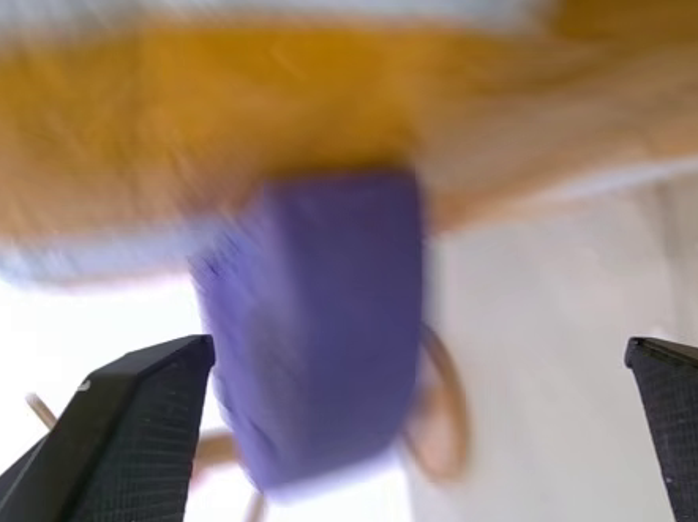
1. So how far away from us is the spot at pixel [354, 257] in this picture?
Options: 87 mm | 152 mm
87 mm
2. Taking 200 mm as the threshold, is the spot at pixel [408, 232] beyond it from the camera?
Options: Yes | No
No
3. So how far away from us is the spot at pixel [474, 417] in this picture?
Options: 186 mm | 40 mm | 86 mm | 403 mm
403 mm
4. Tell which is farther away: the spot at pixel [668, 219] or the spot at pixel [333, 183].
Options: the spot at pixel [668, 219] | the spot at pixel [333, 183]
the spot at pixel [668, 219]
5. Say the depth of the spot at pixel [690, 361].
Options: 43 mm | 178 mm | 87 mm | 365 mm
87 mm
